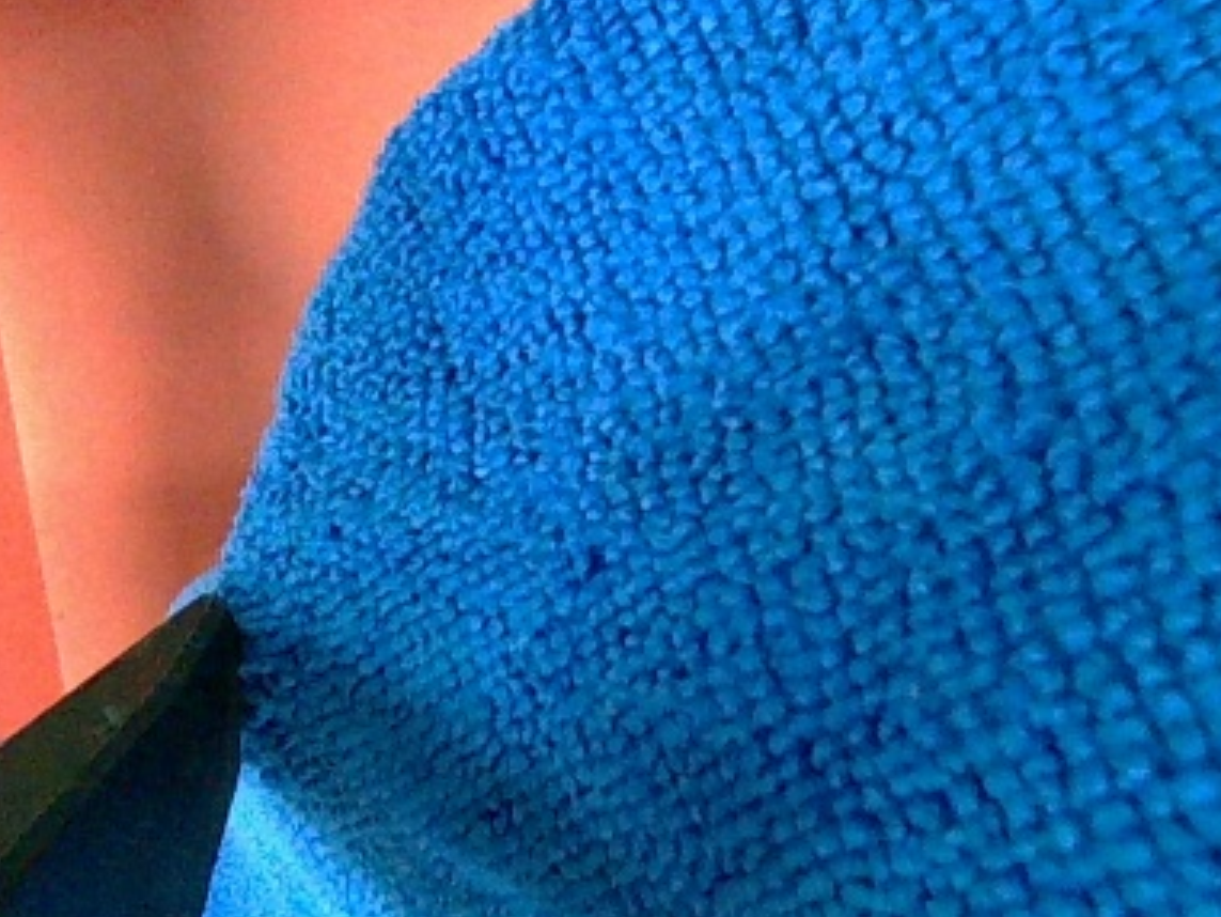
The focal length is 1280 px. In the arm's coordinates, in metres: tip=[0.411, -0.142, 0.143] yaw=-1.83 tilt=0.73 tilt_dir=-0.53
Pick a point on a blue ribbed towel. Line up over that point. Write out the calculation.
Blue ribbed towel: pixel (995, 373)
Spot straight below the gripper: (745, 638)
Offset right in the picture ≈ -0.001 m
Offset up in the picture ≈ 0.015 m
Picture right, in the arm's axes = (cos(yaw), sin(yaw)) = (cos(-1.83), sin(-1.83)) = (-0.256, -0.967)
Picture up, in the arm's axes = (-sin(yaw), cos(yaw)) = (0.967, -0.256)
Move = offset right · picture right + offset up · picture up = -0.001 · (-0.256, -0.967) + 0.015 · (0.967, -0.256) = (0.015, -0.003) m
New position = tip + move = (0.411, -0.142) + (0.015, -0.003) = (0.426, -0.145) m
Distance to move = √(0.015² + (-0.003)²) = 0.015 m
Lined up to begin with (within 0.02 m)? 0.015 < 0.02, so yes
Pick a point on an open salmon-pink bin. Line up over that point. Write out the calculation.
Open salmon-pink bin: pixel (40, 177)
Spot straight below the gripper: (745, 638)
Offset right in the picture ≈ -0.102 m
Offset up in the picture ≈ 0.094 m
Picture right, in the arm's axes = (cos(yaw), sin(yaw)) = (cos(-1.83), sin(-1.83)) = (-0.256, -0.967)
Picture up, in the arm's axes = (-sin(yaw), cos(yaw)) = (0.967, -0.256)
Move = offset right · picture right + offset up · picture up = -0.102 · (-0.256, -0.967) + 0.094 · (0.967, -0.256) = (0.117, 0.075) m
New position = tip + move = (0.411, -0.142) + (0.117, 0.075) = (0.528, -0.067) m
Distance to move = √(0.117² + 0.075²) = 0.139 m
Lined up to begin with (within 0.02 m)? 0.139 ≥ 0.02, so no
